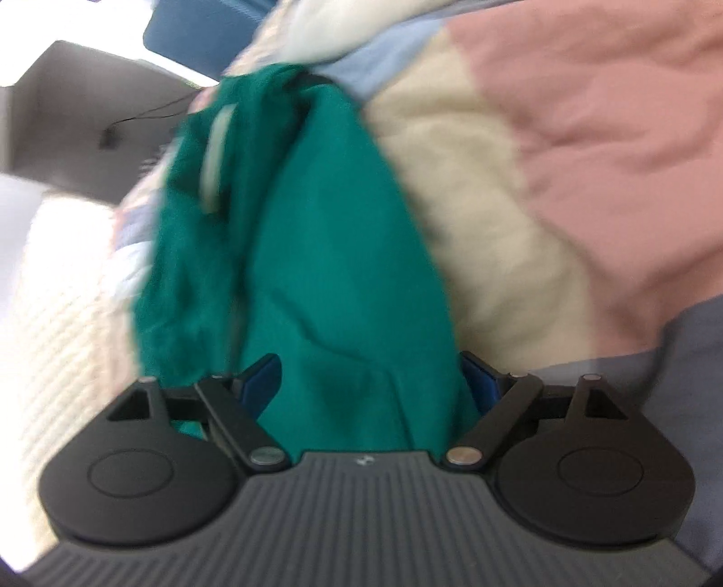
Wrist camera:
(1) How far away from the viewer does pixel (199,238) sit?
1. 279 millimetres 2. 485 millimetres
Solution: 1
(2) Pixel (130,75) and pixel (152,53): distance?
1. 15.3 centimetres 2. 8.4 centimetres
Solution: 1
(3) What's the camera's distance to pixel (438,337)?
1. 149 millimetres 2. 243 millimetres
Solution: 1
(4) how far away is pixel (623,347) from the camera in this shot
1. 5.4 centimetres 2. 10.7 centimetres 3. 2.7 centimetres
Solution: 2
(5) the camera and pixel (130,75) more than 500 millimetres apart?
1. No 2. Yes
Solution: 2
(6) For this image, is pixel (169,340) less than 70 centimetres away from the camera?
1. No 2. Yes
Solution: 2
